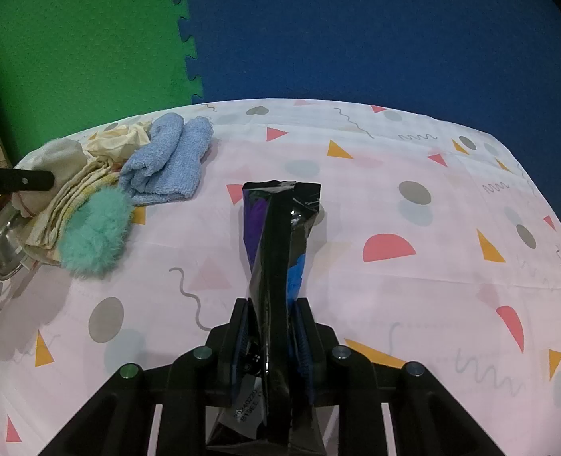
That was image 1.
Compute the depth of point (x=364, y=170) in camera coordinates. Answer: 21.0 cm
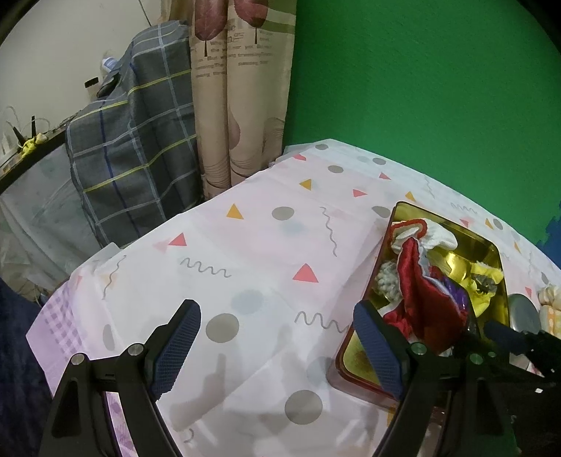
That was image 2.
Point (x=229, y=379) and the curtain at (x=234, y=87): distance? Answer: 44.2 cm
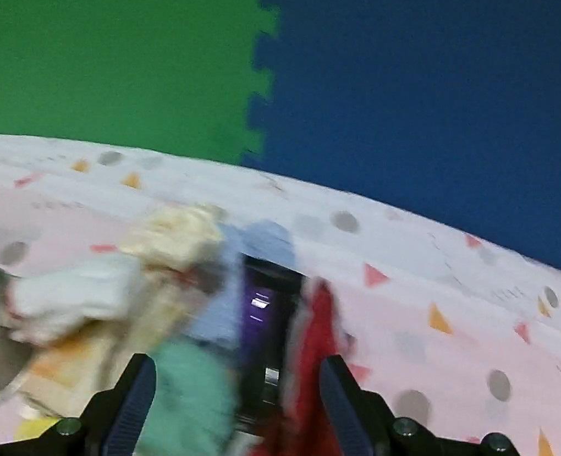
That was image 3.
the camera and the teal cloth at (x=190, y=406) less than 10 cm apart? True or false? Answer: False
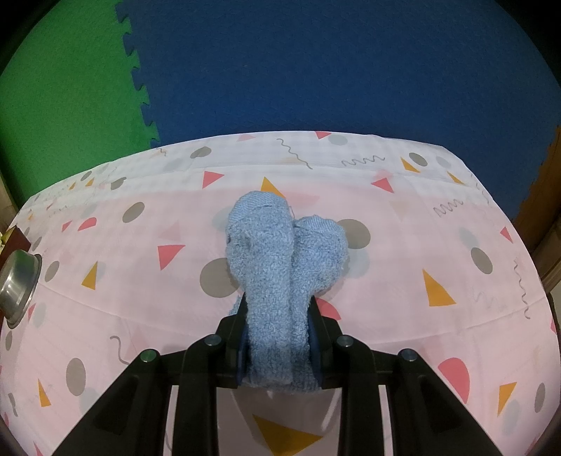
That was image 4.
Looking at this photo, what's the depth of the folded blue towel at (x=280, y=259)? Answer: 9.9 cm
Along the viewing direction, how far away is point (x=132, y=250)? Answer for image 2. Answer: 26.2 cm
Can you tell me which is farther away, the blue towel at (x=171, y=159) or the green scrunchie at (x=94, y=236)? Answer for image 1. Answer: The blue towel
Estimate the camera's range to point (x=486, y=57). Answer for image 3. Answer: 27.4 cm
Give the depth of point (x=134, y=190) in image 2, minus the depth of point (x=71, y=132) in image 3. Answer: 12.0 cm
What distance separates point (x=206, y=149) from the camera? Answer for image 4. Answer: 27.0 cm
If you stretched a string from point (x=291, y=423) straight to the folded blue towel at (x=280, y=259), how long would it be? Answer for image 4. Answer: 8.7 cm
